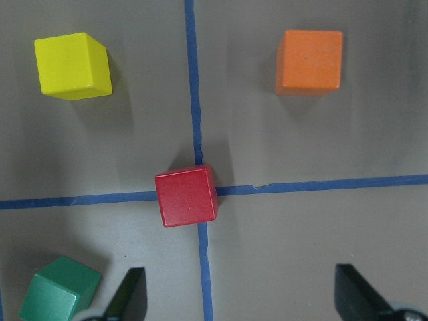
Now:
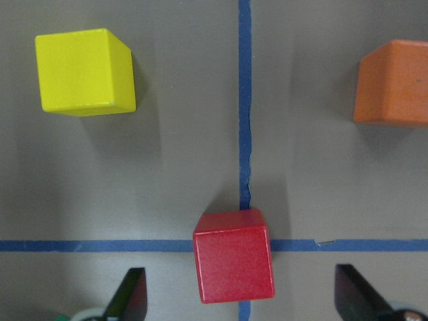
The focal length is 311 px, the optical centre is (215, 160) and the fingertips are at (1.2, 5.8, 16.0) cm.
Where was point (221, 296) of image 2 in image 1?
[178, 221]
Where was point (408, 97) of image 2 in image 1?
[299, 70]
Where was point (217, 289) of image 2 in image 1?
[174, 215]
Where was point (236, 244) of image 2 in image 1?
[186, 182]
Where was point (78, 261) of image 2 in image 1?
[74, 213]
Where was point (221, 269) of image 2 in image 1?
[176, 200]
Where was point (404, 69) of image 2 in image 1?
[295, 51]
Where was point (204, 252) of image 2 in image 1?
[163, 189]
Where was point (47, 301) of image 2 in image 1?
[51, 246]
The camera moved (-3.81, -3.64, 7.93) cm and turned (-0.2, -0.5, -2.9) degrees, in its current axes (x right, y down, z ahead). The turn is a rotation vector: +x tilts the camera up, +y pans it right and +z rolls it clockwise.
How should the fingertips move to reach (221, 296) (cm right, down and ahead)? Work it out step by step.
Match in image 1: (178, 221)
Lens distortion: small
With the camera's turn undone = (178, 221) rotated by (0.2, 0.5, 2.9) degrees = (178, 218)
Parallax in y = 218 - 296 = -78 px
Pixels from centre = 218 - 160 = 58 px
Depth = (focal length · move down - pixels from centre · move ahead) / parallax = (311 · (-3.64) - 58 · 7.93) / (-78) = (-1132.04 - 459.94) / (-78) = -1591.98 / (-78) = 20.4 cm
Right of the camera = (x - centre x) · depth / focal length = (221 - 215) · 20.4 / 311 = 0.4 cm
Down from the camera = (y - centre y) · depth / focal length = (296 - 160) · 20.4 / 311 = 8.9 cm
Offset = (right, down, depth) - fingertips = (0.4, 8.9, 20.4) - (1.2, 5.8, 16.0) = (-0.8, 3.1, 4.4) cm
Would the fingertips close on that exact spot? no
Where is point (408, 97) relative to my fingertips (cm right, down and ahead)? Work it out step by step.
Match in image 1: (299, 70)
Lens distortion: small
With the camera's turn undone = (299, 70) rotated by (0.2, 0.5, 2.9) degrees = (306, 73)
Parallax in x = 306 - 408 = -102 px
Pixels from centre = 306 - 215 = 91 px
Depth = (focal length · move right - pixels from centre · move ahead) / parallax = (311 · (-3.81) - 91 · 7.93) / (-102) = (-1184.91 - 721.63) / (-102) = -1906.54 / (-102) = 18.7 cm
Right of the camera = (x - centre x) · depth / focal length = (408 - 215) · 18.7 / 311 = 11.6 cm
Down from the camera = (y - centre y) · depth / focal length = (97 - 160) · 18.7 / 311 = -3.8 cm
Offset = (right, down, depth) - fingertips = (11.6, -3.8, 18.7) - (1.2, 5.8, 16.0) = (10.4, -9.6, 2.7) cm
Would the fingertips close on that exact spot? no
